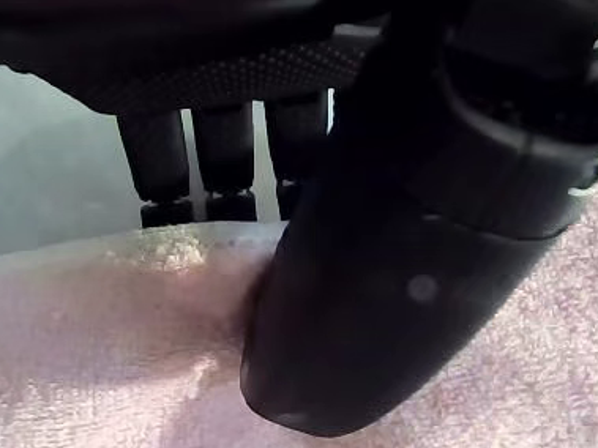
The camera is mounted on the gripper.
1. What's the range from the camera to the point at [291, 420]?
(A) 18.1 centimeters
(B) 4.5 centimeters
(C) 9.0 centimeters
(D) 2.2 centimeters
(C)
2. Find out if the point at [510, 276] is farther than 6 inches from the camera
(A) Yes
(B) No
(B)
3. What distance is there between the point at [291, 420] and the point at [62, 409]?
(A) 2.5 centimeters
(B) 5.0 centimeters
(B)
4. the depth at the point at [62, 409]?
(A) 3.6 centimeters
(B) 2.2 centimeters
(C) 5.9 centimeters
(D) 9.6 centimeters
(D)
